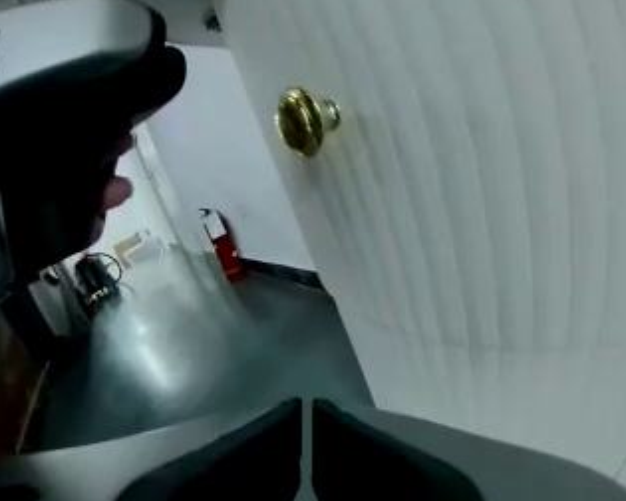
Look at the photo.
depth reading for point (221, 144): 1.5 m
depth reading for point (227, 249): 1.9 m
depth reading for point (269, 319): 1.3 m
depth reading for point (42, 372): 1.3 m
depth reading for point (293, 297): 1.4 m
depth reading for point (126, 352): 1.5 m
